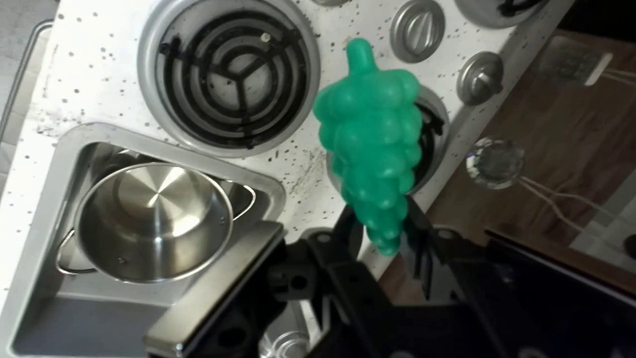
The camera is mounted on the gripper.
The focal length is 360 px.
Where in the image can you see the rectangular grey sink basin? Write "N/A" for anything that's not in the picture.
column 99, row 326
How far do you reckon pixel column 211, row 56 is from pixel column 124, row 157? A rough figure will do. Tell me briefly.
Best guess: 4 inches.
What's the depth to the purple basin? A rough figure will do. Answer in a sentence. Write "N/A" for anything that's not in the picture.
N/A
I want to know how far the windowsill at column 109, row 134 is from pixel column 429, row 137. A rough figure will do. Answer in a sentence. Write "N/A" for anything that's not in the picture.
N/A
